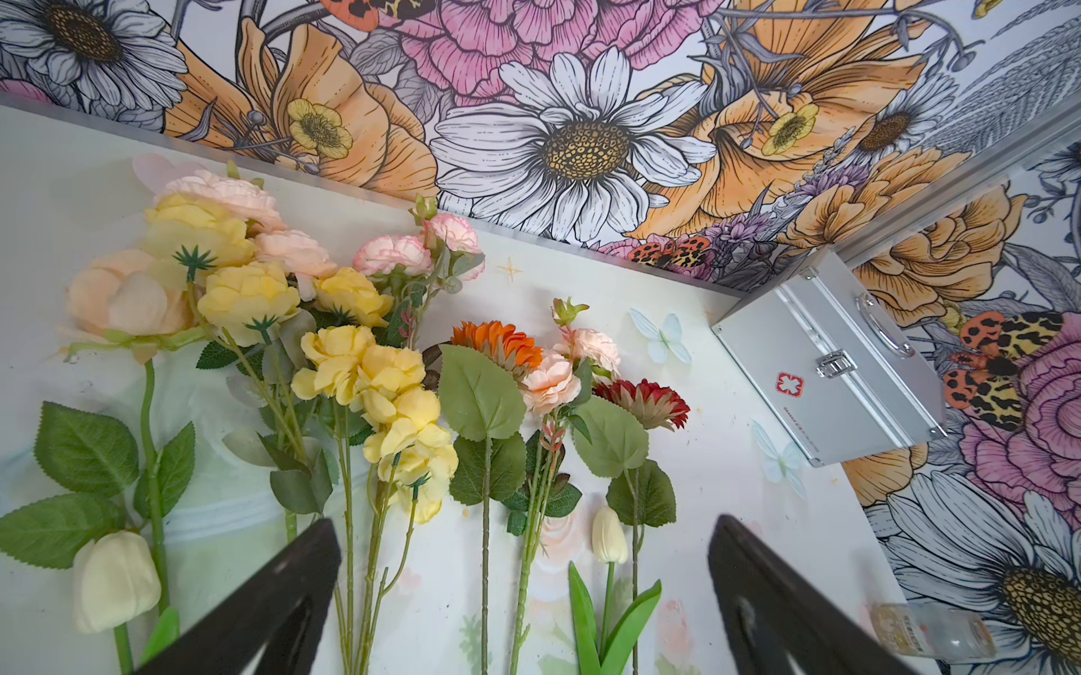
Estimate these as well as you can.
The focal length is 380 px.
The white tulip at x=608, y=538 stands 1.2 inches high.
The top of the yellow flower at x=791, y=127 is 10.5 inches above the work surface.
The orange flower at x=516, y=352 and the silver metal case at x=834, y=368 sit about 18.9 inches from each other.
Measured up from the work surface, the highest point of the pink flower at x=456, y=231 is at 2.7 inches.
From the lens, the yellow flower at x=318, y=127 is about 15.2 inches away.
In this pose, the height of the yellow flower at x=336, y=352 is 2.5 inches.
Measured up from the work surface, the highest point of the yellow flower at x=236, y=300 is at 3.2 inches.
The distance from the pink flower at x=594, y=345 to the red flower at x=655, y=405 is 3.4 inches.
